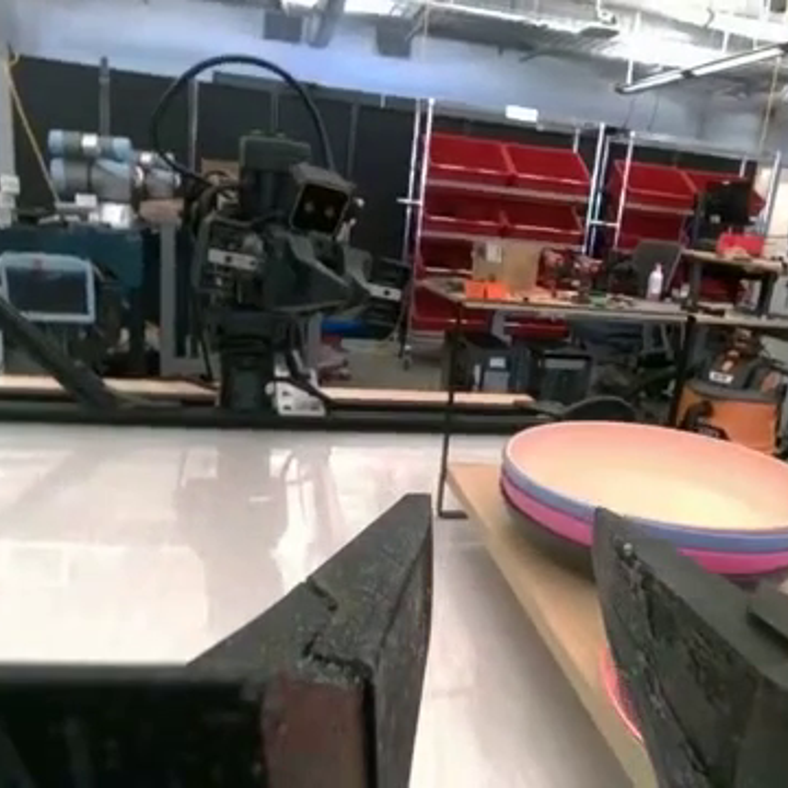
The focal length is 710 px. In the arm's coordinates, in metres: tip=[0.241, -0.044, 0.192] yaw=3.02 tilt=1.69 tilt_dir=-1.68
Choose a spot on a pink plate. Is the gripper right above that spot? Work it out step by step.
Pink plate: pixel (681, 480)
Where the gripper would land: below the image
Gap right in the image: about 0.167 m
Gap up in the image: about 0.353 m
Image right, in the arm's axes = (cos(yaw), sin(yaw)) = (cos(3.02), sin(3.02)) = (-0.993, 0.121)
Image up, in the arm's axes = (-sin(yaw), cos(yaw)) = (-0.121, -0.993)
Move = gap right * image right + gap up * image up = 0.167 * (-0.993, 0.121) + 0.353 * (-0.121, -0.993) = (-0.209, -0.330) m
Goal = tip + move = (0.241, -0.044) + (-0.209, -0.330) = (0.032, -0.374) m
Distance to move = sqrt((-0.209)^2 + (-0.330)^2) = 0.391 m
Lined up (within 0.02 m)? 0.391 >= 0.02, so no
